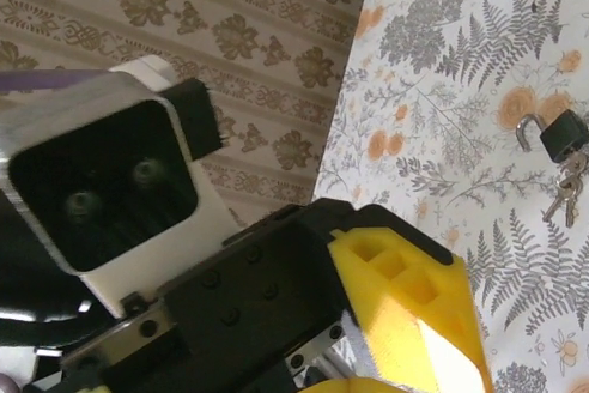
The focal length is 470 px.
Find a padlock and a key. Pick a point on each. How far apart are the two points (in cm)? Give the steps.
Padlock: at (566, 135), depth: about 35.4 cm
Key: at (569, 187), depth: about 35.8 cm
Offset in the image plane: about 3.9 cm
Depth offset = 35.8 - 35.4 = 0.4 cm
Straight-line distance = sqrt(offset in the image plane^2 + depth offset^2) = sqrt(3.9^2 + 0.4^2) = 3.9 cm
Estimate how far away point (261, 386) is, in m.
0.164
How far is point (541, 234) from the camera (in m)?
0.372
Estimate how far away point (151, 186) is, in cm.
13.4
